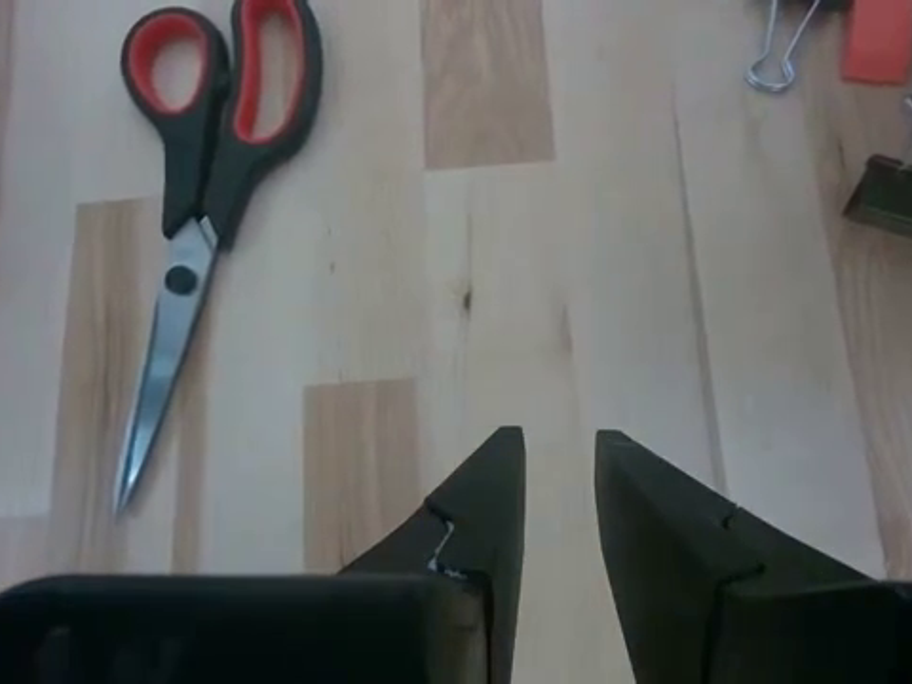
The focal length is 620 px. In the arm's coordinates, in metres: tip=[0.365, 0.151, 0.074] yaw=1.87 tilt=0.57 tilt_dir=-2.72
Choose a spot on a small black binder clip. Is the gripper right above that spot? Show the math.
Small black binder clip: pixel (911, 200)
Where the gripper would land: (557, 461)
Error right in the image: about 0.112 m
Error up in the image: about 0.079 m
Image right, in the arm's axes = (cos(yaw), sin(yaw)) = (cos(1.87), sin(1.87)) = (-0.295, 0.956)
Image up, in the arm's axes = (-sin(yaw), cos(yaw)) = (-0.956, -0.295)
Move = error right * image right + error up * image up = 0.112 * (-0.295, 0.956) + 0.079 * (-0.956, -0.295) = (-0.109, 0.084) m
Target = tip + move = (0.365, 0.151) + (-0.109, 0.084) = (0.256, 0.235) m
Length of the move = sqrt((-0.109)^2 + 0.084^2) = 0.138 m
Lined up (within 0.02 m)? 0.138 >= 0.02, so no
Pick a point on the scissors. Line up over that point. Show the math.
Scissors: pixel (223, 158)
Where the gripper would land: (557, 461)
Error right in the image: about -0.115 m
Error up in the image: about 0.103 m
Image right, in the arm's axes = (cos(yaw), sin(yaw)) = (cos(1.87), sin(1.87)) = (-0.295, 0.956)
Image up, in the arm's axes = (-sin(yaw), cos(yaw)) = (-0.956, -0.295)
Move = error right * image right + error up * image up = -0.115 * (-0.295, 0.956) + 0.103 * (-0.956, -0.295) = (-0.065, -0.140) m
Target = tip + move = (0.365, 0.151) + (-0.065, -0.140) = (0.300, 0.011) m
Length of the move = sqrt((-0.065)^2 + (-0.140)^2) = 0.154 m
Lined up before moving (within 0.02 m)? 0.154 >= 0.02, so no
